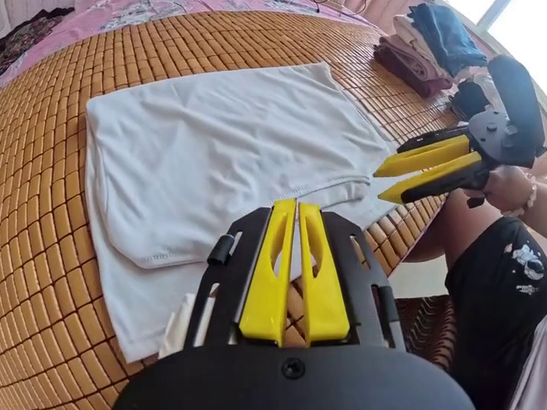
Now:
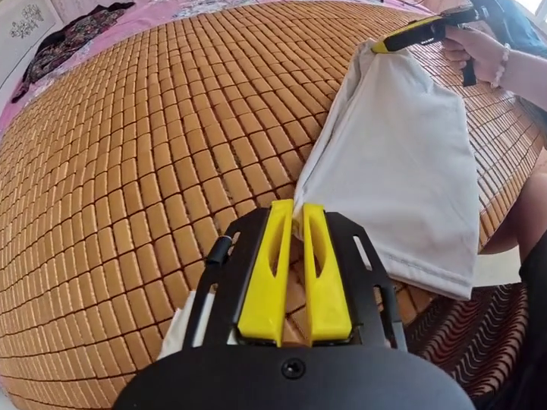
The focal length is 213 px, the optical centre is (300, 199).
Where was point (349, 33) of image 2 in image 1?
[269, 45]
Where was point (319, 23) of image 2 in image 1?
[240, 36]
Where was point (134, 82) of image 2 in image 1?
[49, 106]
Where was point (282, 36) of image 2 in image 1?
[196, 51]
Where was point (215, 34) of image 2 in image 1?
[131, 50]
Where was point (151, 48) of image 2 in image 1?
[71, 66]
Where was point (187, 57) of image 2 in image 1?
[98, 77]
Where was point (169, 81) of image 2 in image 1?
[77, 106]
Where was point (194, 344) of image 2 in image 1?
on the gripper
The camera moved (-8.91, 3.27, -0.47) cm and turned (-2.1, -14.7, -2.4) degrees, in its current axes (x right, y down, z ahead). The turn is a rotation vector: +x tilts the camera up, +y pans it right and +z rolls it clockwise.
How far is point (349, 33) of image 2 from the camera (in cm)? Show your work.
Match in image 1: (269, 45)
Lens distortion: too large to triangulate
Depth ≈ 55.5 cm
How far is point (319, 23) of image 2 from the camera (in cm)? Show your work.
Match in image 1: (240, 36)
Lens distortion: too large to triangulate
Depth ≈ 56.0 cm
